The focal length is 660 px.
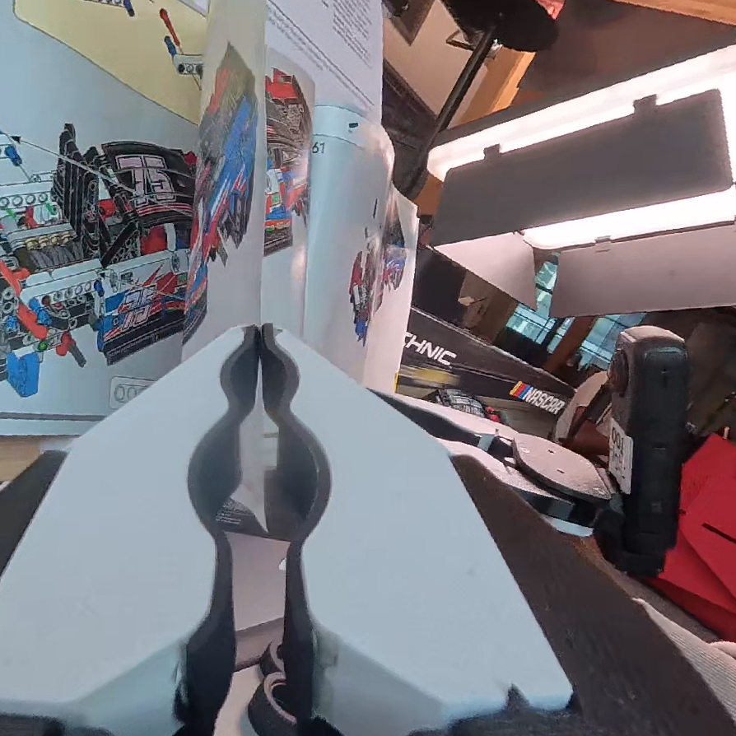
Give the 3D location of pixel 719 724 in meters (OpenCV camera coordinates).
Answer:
(0.032, 0.034, 0.068)

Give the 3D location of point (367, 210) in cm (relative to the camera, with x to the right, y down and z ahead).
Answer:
(-0.7, -9.5, 41.8)

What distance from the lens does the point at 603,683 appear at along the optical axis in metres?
0.07

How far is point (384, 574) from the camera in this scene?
7.8cm

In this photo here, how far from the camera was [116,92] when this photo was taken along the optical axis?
0.834ft

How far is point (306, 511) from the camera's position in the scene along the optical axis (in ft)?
0.34

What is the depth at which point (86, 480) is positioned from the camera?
8.5 centimetres

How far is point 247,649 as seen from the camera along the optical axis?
462 millimetres

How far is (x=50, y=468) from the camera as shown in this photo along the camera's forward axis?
3.37 inches

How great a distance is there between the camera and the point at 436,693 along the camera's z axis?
2.57 inches

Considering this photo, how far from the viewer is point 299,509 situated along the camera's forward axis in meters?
0.11
